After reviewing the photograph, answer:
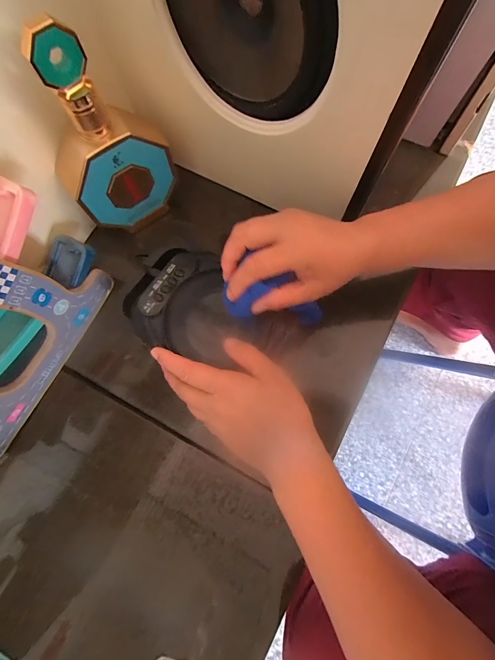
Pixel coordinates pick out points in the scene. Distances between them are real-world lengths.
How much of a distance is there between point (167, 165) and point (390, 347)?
0.68 m

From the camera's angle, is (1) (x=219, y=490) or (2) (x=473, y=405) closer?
(1) (x=219, y=490)

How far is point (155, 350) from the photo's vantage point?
0.976 ft

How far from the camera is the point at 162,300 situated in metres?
0.32

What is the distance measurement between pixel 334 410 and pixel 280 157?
0.41 m

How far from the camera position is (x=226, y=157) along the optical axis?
1.304ft

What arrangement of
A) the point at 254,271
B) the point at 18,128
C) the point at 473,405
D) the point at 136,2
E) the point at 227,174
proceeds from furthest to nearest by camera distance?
the point at 473,405
the point at 227,174
the point at 18,128
the point at 136,2
the point at 254,271

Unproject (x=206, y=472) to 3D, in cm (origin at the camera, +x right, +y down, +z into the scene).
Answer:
(-5.1, 17.6, 36.4)

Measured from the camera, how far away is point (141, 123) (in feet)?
1.12

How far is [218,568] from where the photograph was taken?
34.7cm

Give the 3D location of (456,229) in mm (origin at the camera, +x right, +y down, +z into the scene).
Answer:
(200, -96, 283)

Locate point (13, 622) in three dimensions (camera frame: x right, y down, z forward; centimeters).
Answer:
(-32.3, 40.4, 40.8)

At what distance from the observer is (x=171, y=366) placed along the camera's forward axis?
0.944 ft

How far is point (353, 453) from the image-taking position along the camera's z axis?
2.355 ft

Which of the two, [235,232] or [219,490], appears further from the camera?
[219,490]

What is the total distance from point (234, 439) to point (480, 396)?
76.9 cm

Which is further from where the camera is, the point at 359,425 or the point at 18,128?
the point at 359,425

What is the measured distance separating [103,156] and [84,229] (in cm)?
14.7

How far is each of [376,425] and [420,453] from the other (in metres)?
0.12

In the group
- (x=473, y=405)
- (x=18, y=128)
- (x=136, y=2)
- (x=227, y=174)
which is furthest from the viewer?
(x=473, y=405)

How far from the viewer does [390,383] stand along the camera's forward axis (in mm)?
747

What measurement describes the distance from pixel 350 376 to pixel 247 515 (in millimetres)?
294

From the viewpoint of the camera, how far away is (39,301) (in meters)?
0.32
